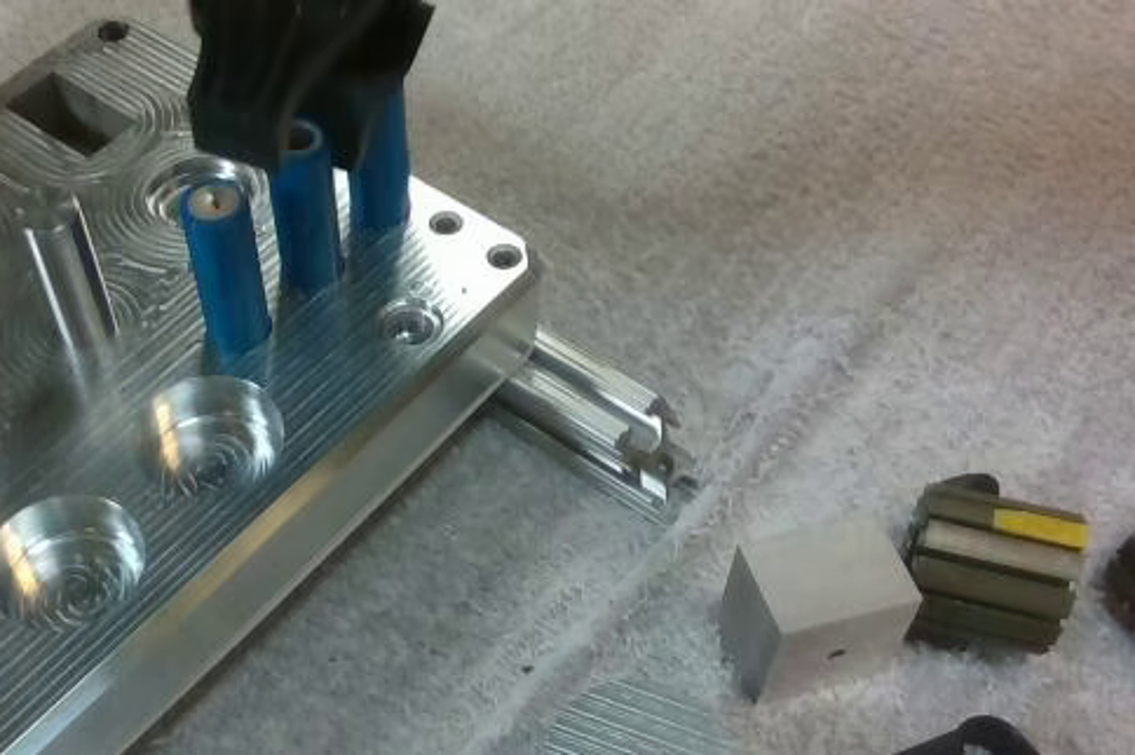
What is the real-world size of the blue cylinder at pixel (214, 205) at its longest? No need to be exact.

Best guess, 5 centimetres.

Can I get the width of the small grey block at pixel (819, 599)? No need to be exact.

Somewhere near 5 centimetres.

